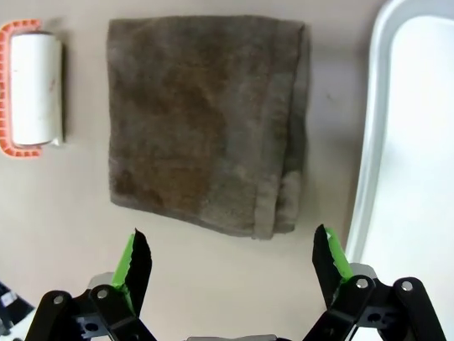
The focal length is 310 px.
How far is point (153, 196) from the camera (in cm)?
25.4
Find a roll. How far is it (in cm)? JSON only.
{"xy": [37, 50], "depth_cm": 23.8}
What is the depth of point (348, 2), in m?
0.181
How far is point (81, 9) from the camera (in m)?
0.261
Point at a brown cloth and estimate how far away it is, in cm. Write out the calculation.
Position in the image: (206, 147)
Opposite edges: (207, 17), (207, 227)
Size in the image = 227 - 17 = 210 px
Real size: about 16.0 cm
Distance from the camera = focal length * real size / size in the image = 310 * 16.0 / 210 = 23.6 cm
